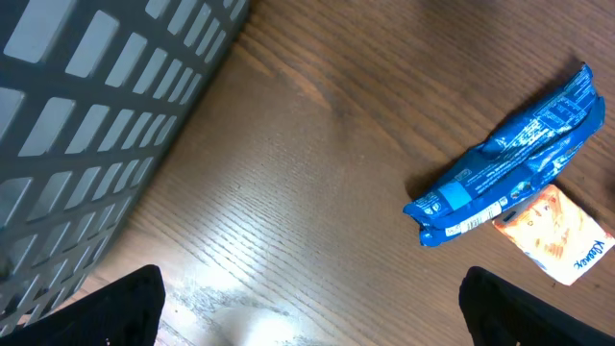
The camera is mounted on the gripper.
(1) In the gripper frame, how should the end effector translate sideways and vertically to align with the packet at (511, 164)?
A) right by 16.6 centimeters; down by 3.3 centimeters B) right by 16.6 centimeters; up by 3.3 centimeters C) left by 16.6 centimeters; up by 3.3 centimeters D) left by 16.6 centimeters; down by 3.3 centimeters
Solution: A)
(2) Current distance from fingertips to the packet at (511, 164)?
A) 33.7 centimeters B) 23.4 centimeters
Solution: B)
